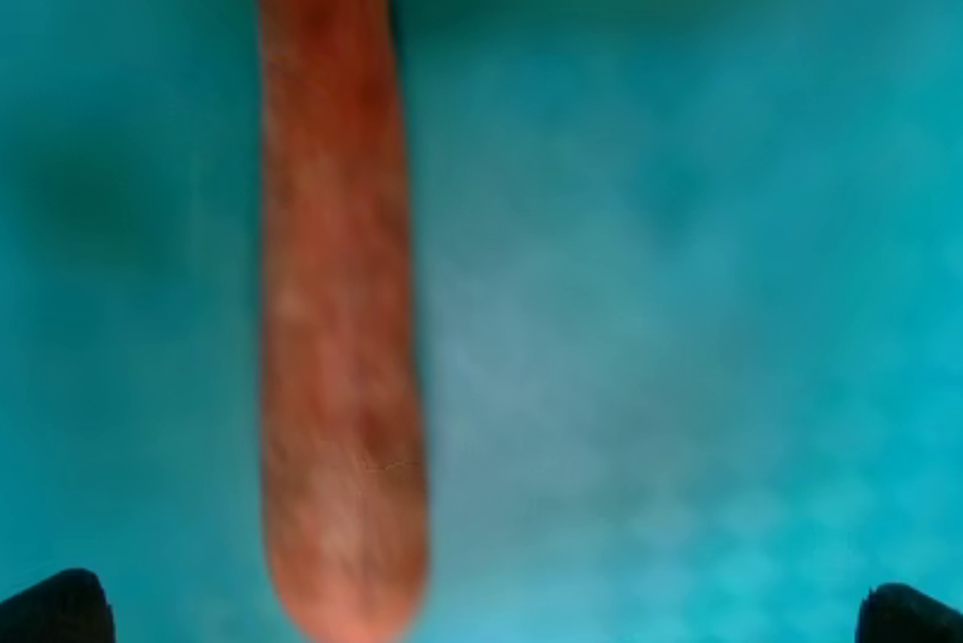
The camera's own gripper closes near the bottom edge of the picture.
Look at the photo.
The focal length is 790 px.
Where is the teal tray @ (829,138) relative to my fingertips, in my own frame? The teal tray is 5.2 cm to the right, 4.7 cm up and 4.8 cm forward.
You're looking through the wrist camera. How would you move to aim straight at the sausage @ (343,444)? Go 2.0 cm to the left and 0.9 cm up.
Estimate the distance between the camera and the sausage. The sausage sits about 11.2 cm away.
